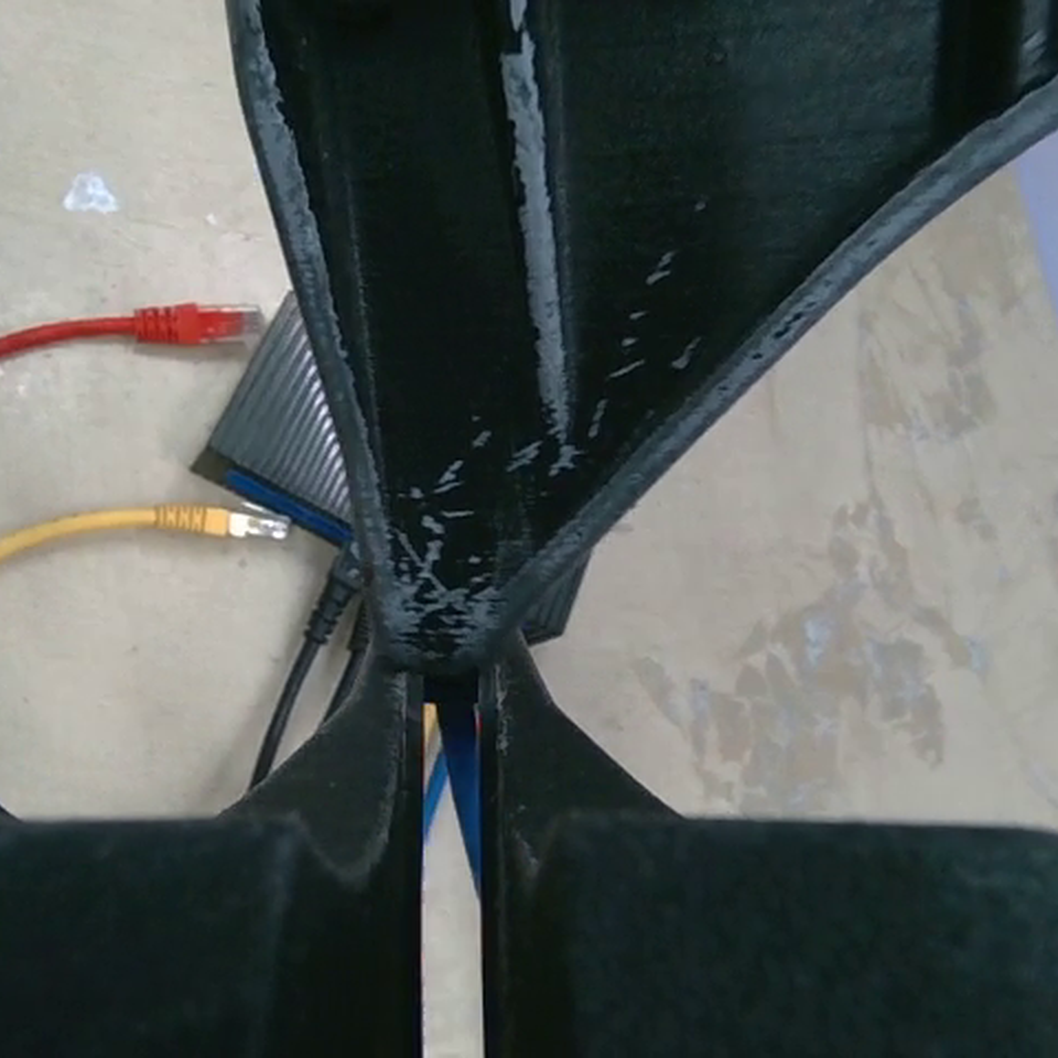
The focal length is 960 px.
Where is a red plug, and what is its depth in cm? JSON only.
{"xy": [177, 325], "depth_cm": 32.4}
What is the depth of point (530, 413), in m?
0.097
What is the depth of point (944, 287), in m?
0.515
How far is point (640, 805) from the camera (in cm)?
8.0
